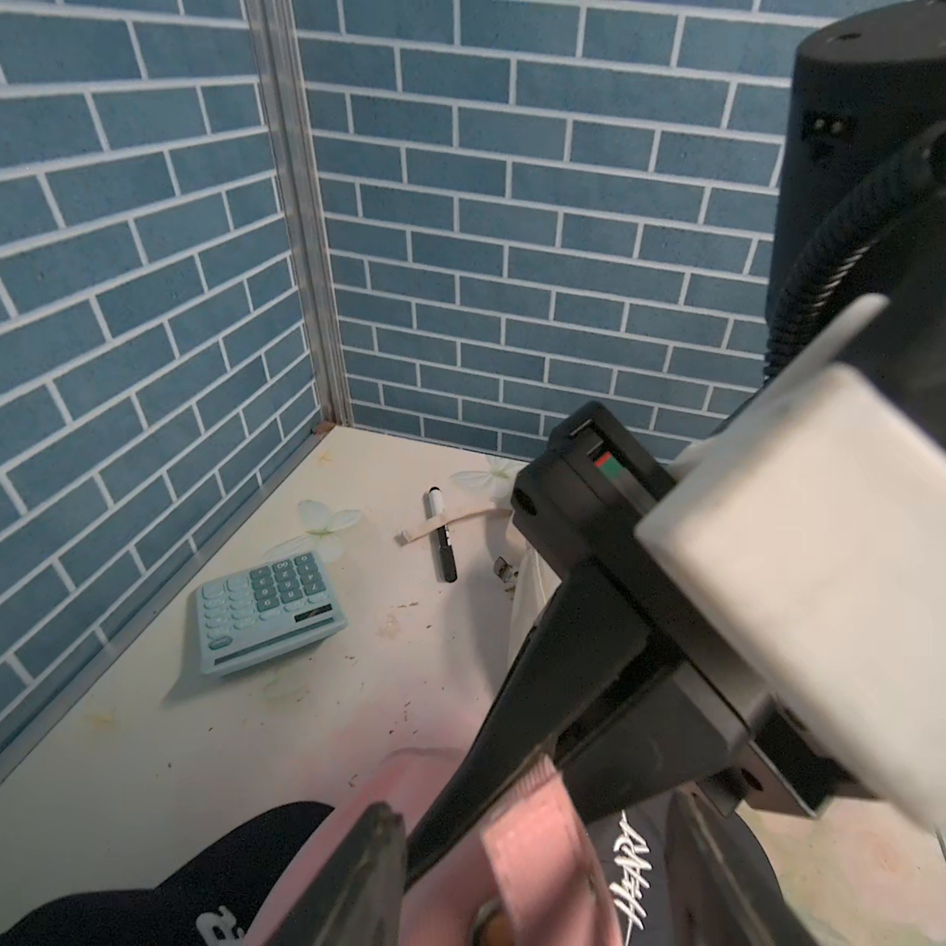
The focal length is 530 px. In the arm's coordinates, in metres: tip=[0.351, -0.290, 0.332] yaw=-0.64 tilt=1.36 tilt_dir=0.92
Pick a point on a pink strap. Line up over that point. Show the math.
Pink strap: pixel (530, 843)
Going straight down, the gripper lands at: (532, 814)
Offset right in the image ≈ -0.001 m
Offset up in the image ≈ -0.004 m
Image right, in the arm's axes = (cos(yaw), sin(yaw)) = (cos(-0.64), sin(-0.64)) = (0.802, -0.597)
Image up, in the arm's axes = (-sin(yaw), cos(yaw)) = (0.597, 0.802)
Move = offset right · image right + offset up · image up = -0.001 · (0.802, -0.597) + (-0.004) · (0.597, 0.802) = (-0.003, -0.003) m
Goal = tip + move = (0.351, -0.290) + (-0.003, -0.003) = (0.348, -0.293) m
Distance to move = √((-0.003)² + (-0.003)²) = 0.004 m
Lined up to begin with (within 0.02 m)? 0.004 < 0.02, so yes
